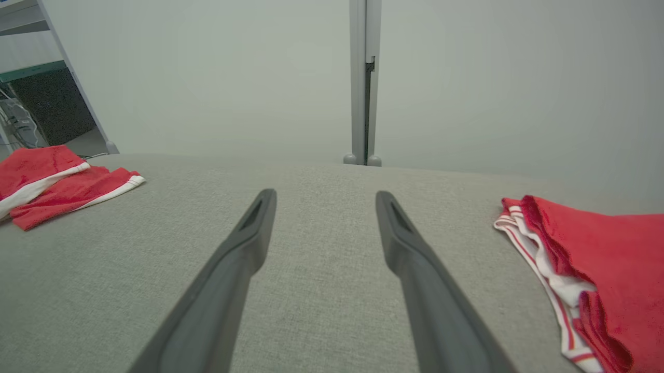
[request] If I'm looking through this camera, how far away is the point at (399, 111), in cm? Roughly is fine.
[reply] approx. 64cm
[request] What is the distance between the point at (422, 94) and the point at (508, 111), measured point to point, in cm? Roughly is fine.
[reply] approx. 20cm
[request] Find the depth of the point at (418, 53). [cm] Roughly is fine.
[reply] approx. 56cm
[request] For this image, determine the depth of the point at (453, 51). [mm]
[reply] approx. 542mm
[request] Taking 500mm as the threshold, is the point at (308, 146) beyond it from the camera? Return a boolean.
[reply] true
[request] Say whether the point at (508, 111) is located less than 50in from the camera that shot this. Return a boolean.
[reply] true
